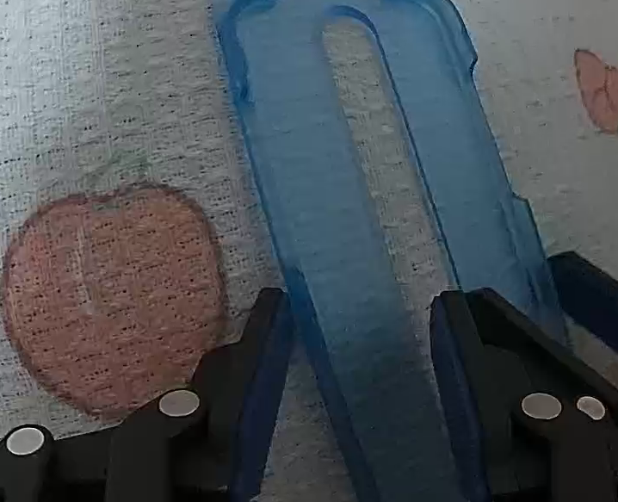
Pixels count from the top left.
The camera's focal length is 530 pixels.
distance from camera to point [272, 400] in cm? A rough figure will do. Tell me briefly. About 10 cm.
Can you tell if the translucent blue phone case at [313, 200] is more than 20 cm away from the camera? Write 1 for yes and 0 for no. 0
